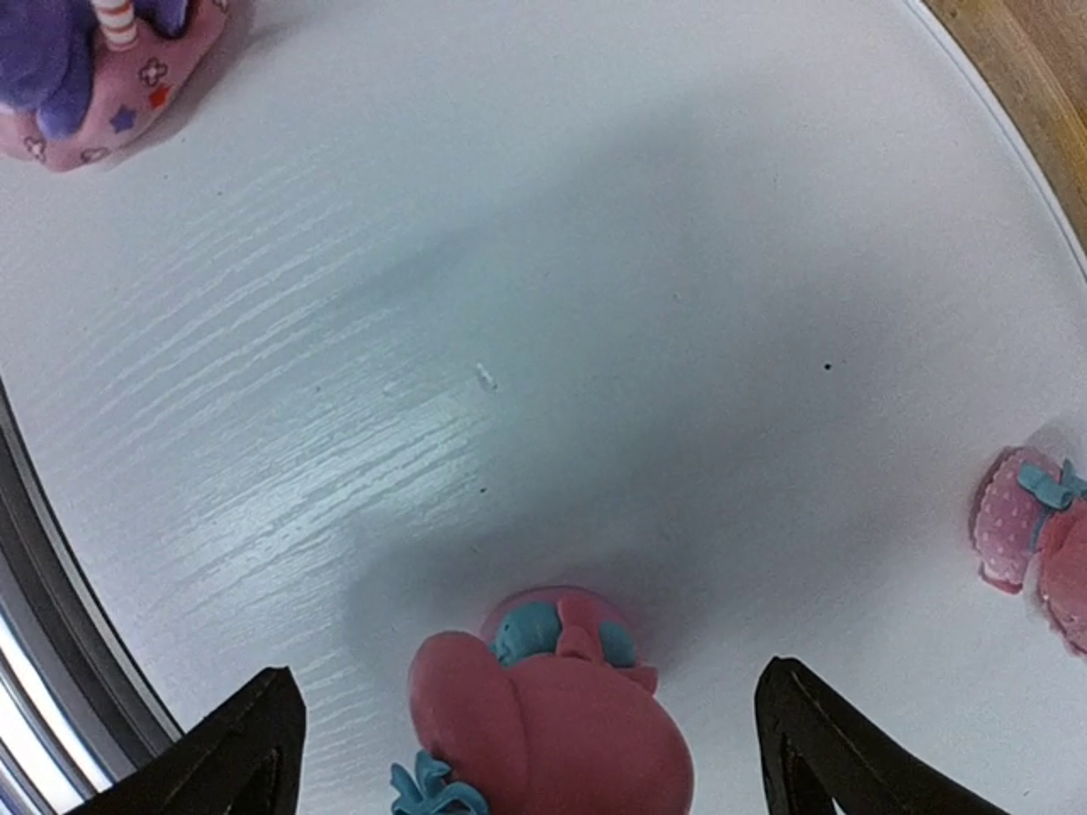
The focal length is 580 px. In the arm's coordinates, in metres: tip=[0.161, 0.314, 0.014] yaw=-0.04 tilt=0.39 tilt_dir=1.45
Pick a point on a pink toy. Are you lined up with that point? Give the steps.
Pink toy: pixel (141, 67)
Going straight down, the gripper lands at: (524, 654)
Offset right in the image ≈ -0.072 m
Offset up in the image ≈ 0.119 m
Image right, in the arm's axes = (cos(yaw), sin(yaw)) = (cos(-0.04), sin(-0.04)) = (0.999, -0.040)
Image up, in the arm's axes = (-sin(yaw), cos(yaw)) = (0.040, 0.999)
Move = offset right * image right + offset up * image up = -0.072 * (0.999, -0.040) + 0.119 * (0.040, 0.999) = (-0.067, 0.122) m
Target = tip + move = (0.161, 0.314) + (-0.067, 0.122) = (0.094, 0.436) m
Length of the move = sqrt((-0.067)^2 + 0.122^2) = 0.139 m
Lined up (within 0.02 m)? 0.139 >= 0.02, so no
